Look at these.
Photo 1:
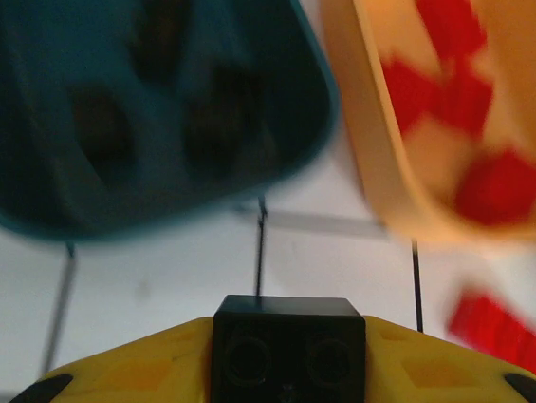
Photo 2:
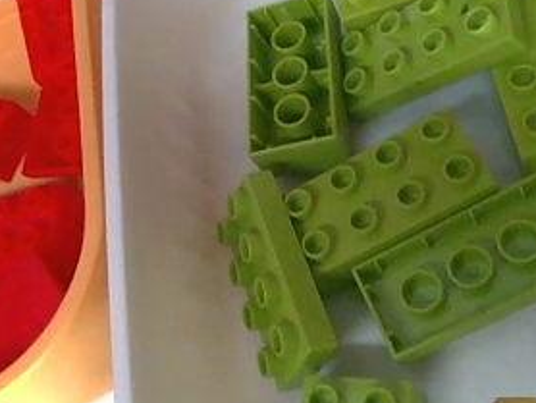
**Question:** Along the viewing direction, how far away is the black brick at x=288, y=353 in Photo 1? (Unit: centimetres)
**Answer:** 7.5

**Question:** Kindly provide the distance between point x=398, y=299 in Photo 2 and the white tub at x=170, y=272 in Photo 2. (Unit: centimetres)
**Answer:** 7.0

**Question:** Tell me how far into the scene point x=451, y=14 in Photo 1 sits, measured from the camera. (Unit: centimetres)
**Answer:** 27.4

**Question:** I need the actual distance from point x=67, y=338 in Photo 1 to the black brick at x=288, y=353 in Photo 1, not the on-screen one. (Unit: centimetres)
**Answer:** 15.7

